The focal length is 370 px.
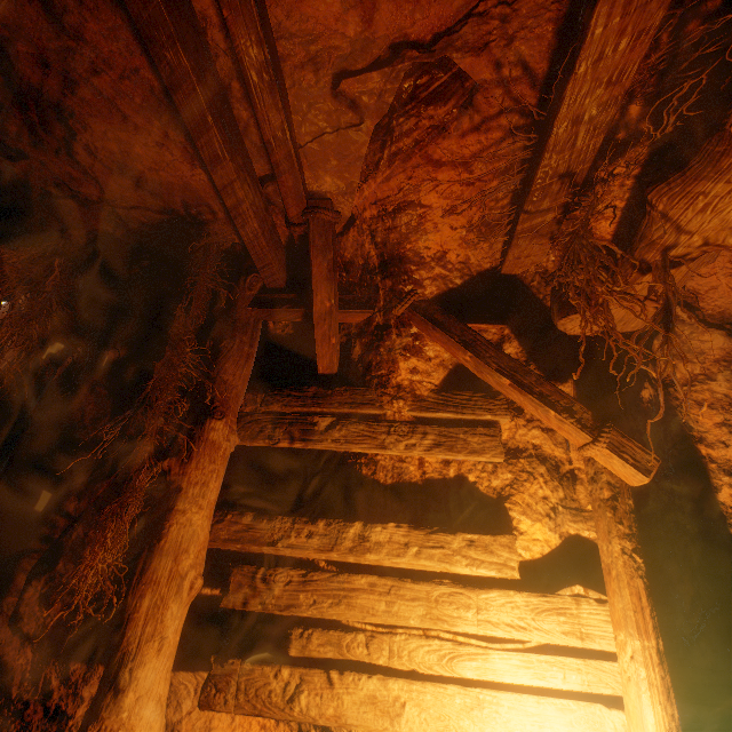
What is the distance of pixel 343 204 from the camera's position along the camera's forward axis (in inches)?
101

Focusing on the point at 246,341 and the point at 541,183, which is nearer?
the point at 541,183

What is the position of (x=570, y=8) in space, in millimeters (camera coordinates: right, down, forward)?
(934, -1636, 1675)

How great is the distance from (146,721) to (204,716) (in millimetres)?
784

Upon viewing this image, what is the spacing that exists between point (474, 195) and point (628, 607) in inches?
98.3

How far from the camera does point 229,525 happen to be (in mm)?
2480

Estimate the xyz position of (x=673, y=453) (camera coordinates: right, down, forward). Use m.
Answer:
(2.17, 0.62, 2.59)

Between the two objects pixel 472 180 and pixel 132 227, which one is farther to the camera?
pixel 132 227

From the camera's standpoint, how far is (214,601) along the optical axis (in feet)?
8.82

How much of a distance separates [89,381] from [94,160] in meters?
1.87

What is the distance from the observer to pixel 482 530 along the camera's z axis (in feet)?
8.21

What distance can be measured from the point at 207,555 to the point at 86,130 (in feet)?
9.92

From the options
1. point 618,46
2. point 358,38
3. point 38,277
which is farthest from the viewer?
point 38,277

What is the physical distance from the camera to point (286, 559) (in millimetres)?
2717

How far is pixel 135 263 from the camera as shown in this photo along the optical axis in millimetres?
3232

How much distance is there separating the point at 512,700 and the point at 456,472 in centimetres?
126

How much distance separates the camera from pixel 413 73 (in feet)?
6.22

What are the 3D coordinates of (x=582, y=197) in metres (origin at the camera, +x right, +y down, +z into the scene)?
(1.37, -1.07, 2.32)

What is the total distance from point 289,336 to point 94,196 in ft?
5.80

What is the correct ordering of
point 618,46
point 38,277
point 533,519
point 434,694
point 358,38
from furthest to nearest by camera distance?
point 38,277 > point 533,519 > point 434,694 > point 358,38 > point 618,46

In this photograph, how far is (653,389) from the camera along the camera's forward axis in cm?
265

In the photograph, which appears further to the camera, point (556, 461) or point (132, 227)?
point (132, 227)

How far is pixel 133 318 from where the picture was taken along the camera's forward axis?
344cm
